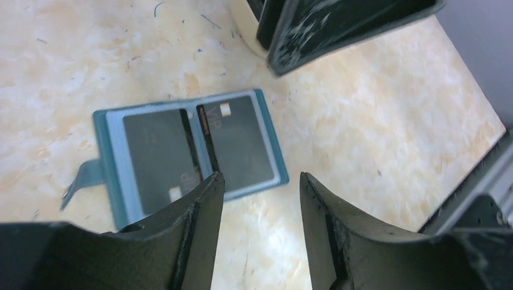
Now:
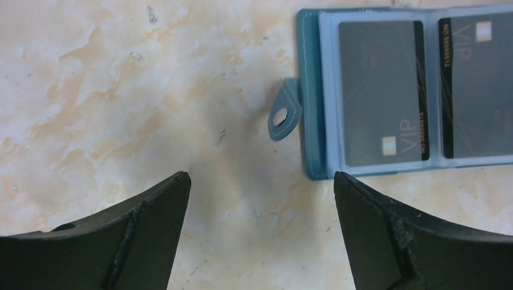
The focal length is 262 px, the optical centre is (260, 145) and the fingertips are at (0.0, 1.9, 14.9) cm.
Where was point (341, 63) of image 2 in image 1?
[128, 143]
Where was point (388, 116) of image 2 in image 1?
[171, 173]
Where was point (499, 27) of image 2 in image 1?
[234, 105]
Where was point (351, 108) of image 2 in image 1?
[141, 173]
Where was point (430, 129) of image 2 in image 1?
[204, 176]
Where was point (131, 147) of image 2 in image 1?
out of view
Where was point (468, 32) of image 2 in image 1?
[216, 111]
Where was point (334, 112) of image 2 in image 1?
[128, 178]
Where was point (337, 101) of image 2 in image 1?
[129, 170]
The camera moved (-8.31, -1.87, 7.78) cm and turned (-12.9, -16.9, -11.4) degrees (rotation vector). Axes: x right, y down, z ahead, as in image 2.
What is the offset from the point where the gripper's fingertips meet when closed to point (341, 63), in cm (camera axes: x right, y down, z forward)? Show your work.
Match in image 1: (128, 143)
Lens distortion: small
Corrected for the turn = (128, 143) rotated by (12.9, 16.9, 11.4) degrees = (220, 68)
Shift in x = 220 − 341 = -121 px
Pixels from centre = 220 − 260 = -40 px
Depth = (focal length × move right − pixels from centre × move ahead) ÷ shift = (262 × (-8.31) − (-40) × 7.78) ÷ (-121) = (-2177.22 − (-311.2)) ÷ (-121) = -1866.02 ÷ (-121) = 15.4 cm
Right of the camera = (x − centre x) × depth ÷ focal length = (341 − 260) × 15.4 ÷ 262 = 4.8 cm
Down from the camera = (y − centre y) × depth ÷ focal length = (63 − 145) × 15.4 ÷ 262 = -4.8 cm
From the fingertips = (right, down, depth) − fingertips = (4.8, -4.8, 15.4) − (0.0, 1.9, 14.9) = (4.8, -6.7, 0.5) cm
Would closing now pinch that exact spot? no
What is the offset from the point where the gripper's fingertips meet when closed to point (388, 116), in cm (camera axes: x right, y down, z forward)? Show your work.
Match in image 1: (171, 173)
Lens distortion: small
Corrected for the turn = (171, 173) rotated by (12.9, 16.9, 11.4) degrees = (253, 104)
Shift in x = 253 − 388 = -135 px
Pixels from centre = 253 − 260 = -7 px
Depth = (focal length × move right − pixels from centre × move ahead) ÷ shift = (262 × (-8.31) − (-7) × 7.78) ÷ (-135) = (-2177.22 − (-54.46)) ÷ (-135) = -2122.76 ÷ (-135) = 15.7 cm
Right of the camera = (x − centre x) × depth ÷ focal length = (388 − 260) × 15.7 ÷ 262 = 7.7 cm
Down from the camera = (y − centre y) × depth ÷ focal length = (116 − 145) × 15.7 ÷ 262 = -1.7 cm
From the fingertips = (right, down, depth) − fingertips = (7.7, -1.7, 15.7) − (0.0, 1.9, 14.9) = (7.7, -3.6, 0.8) cm
Would closing now pinch that exact spot? no
